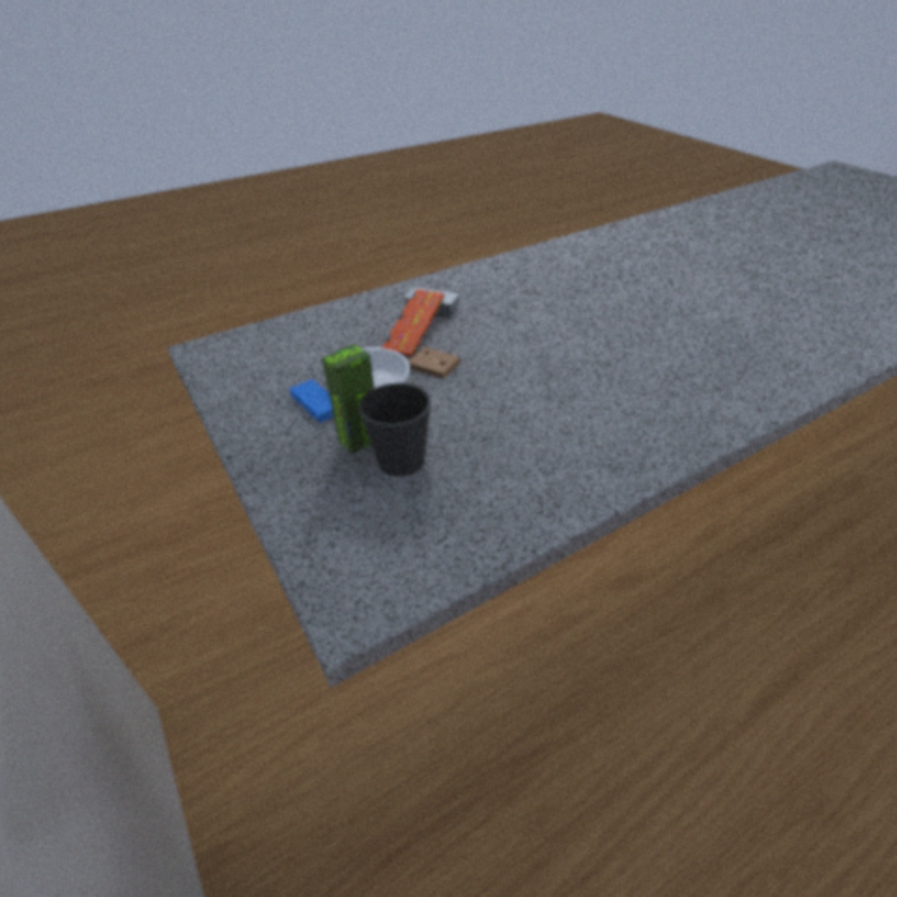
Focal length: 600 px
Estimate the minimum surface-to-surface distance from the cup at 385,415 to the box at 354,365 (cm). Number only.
1.0
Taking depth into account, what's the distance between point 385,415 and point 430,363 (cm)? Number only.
18.9
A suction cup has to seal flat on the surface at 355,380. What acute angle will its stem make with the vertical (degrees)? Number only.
90
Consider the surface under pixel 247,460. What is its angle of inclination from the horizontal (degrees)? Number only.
0
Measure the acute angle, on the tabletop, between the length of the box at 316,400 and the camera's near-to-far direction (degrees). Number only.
37
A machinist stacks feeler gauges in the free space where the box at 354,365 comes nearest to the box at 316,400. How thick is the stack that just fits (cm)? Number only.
5.0
